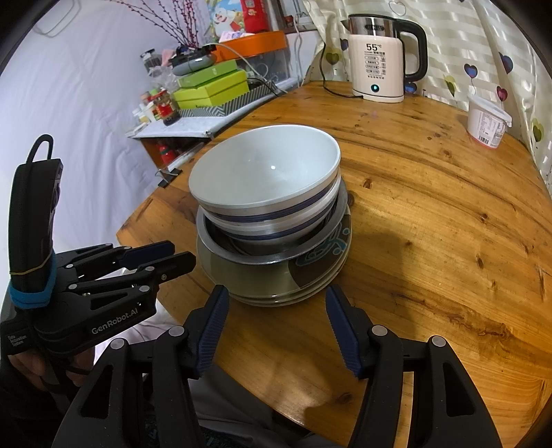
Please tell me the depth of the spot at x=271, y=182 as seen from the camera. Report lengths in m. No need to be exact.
Roughly 0.17 metres
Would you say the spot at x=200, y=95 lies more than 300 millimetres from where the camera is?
Yes
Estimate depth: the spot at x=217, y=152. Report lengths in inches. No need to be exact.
Roughly 7 inches
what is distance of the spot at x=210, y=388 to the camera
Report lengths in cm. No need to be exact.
Roughly 23 centimetres
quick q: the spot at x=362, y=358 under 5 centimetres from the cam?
No
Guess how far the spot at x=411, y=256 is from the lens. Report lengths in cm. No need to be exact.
Roughly 18 centimetres
